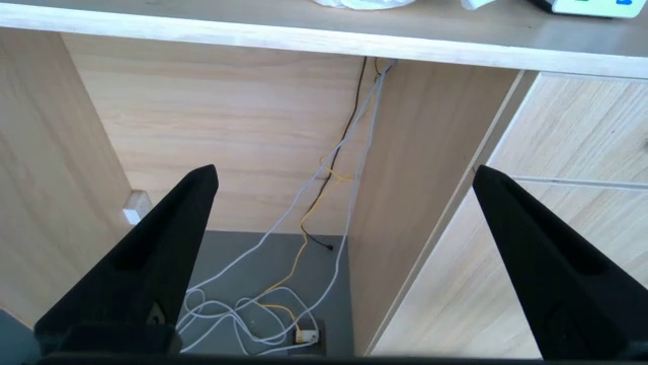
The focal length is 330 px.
[request] Camera-to-surface at (347, 144) range, in millimetres? No need to be exact. Digits only.
[reply] 969
[request] Is the camera closer to the surface at (495, 303) than to the surface at (343, 330)?
[reply] Yes.
[request] What's the z-distance of the surface at (326, 198) from the camera, in millimetres? No need to be exact. Digits only.
[reply] 1162
[request] For this image, determine the depth of the surface at (49, 77). (Unit: millimetres) No need to be exact. Digits only.
[reply] 754
[request] At what distance from the camera does the surface at (201, 305) appear, in millimetres? No need to be exact. Digits only.
[reply] 1118
[request] How far away from the viewer does the surface at (216, 307) sit, in millimetres? No need to be exact. Digits only.
[reply] 1118
